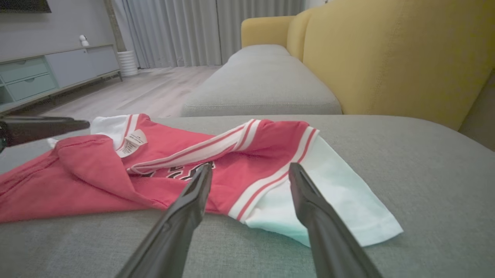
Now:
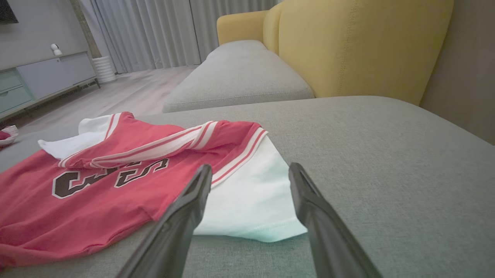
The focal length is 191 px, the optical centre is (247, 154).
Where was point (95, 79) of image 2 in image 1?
[118, 72]
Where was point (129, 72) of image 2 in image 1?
[151, 68]
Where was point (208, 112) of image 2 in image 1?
[227, 121]
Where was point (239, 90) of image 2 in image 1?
[262, 98]
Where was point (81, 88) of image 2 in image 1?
[104, 79]
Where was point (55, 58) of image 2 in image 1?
[82, 48]
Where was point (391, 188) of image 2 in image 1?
[454, 249]
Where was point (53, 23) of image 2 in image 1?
[83, 15]
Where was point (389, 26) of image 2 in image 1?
[436, 43]
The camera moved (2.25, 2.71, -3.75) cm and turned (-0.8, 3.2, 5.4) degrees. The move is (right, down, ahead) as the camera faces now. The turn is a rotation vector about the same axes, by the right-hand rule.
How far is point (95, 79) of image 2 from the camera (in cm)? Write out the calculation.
Match in image 1: (118, 72)
Lens distortion: small
Without the rotation = (118, 72) rotated by (0.8, -3.2, -5.4) degrees = (93, 79)
Parallax in x = 93 - 95 = -2 px, too small to triangulate
Depth ≈ 262.7 cm
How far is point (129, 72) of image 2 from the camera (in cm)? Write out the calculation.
Match in image 1: (151, 68)
Lens distortion: small
Without the rotation = (151, 68) rotated by (0.8, -3.2, -5.4) degrees = (128, 72)
Parallax in x = 128 - 129 = -1 px, too small to triangulate
Depth ≈ 357.7 cm
